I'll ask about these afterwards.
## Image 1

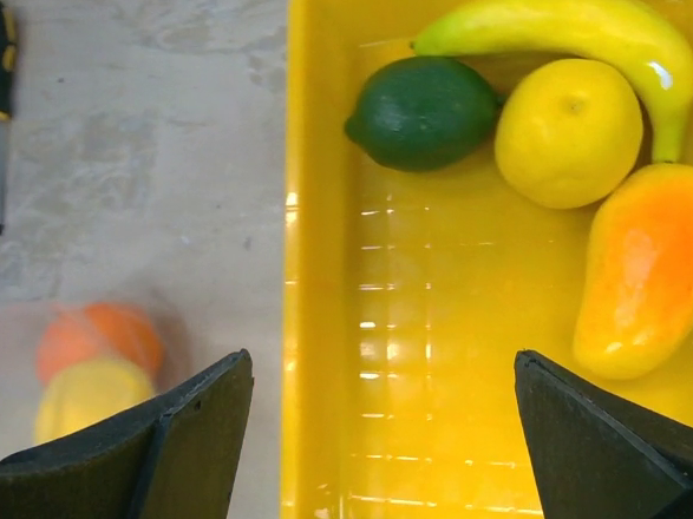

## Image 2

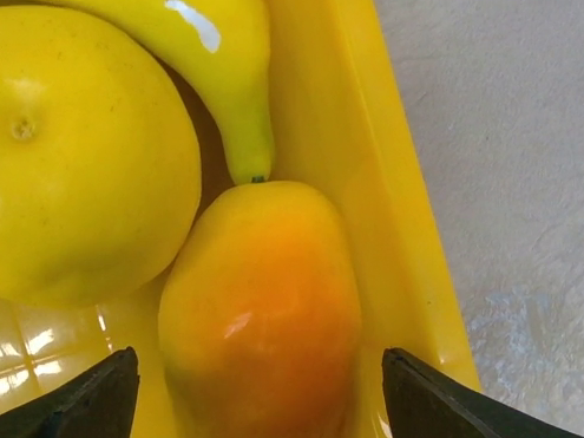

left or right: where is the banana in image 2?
Left.
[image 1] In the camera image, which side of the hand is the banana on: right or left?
Right.
